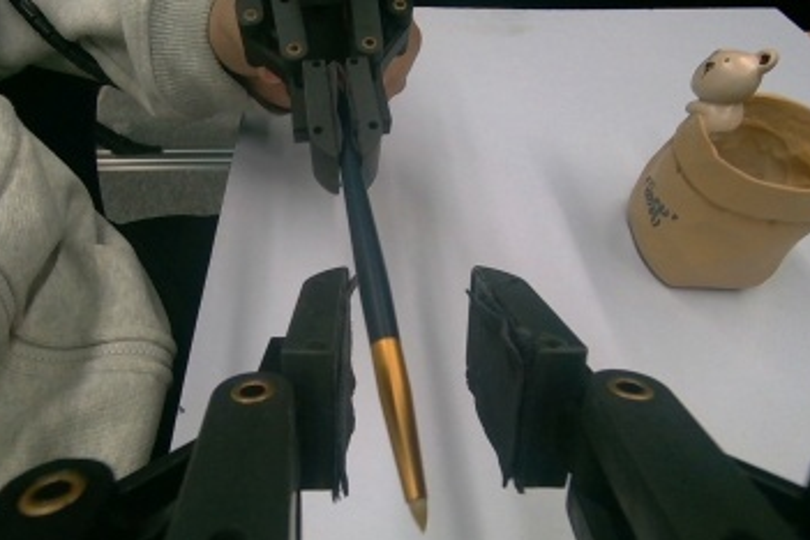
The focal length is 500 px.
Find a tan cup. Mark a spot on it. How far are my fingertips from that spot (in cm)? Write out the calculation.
Where the fingertips would meet: at (405, 306), depth: about 11.2 cm
Tan cup: at (739, 190), depth: about 22.0 cm
Ahead = object depth - fingertip depth = 22.0 - 11.2 = 10.8 cm
Right of the fingertips: about 15.6 cm
Down from the fingertips: about -4.5 cm
Total distance = sqrt(ahead^2 + right^2 + down^2) = sqrt(10.8^2 + 15.6^2 + (-4.5)^2) = 19.5 cm
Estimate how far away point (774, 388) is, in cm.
23.8
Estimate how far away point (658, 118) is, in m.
0.37
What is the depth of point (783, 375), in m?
0.24
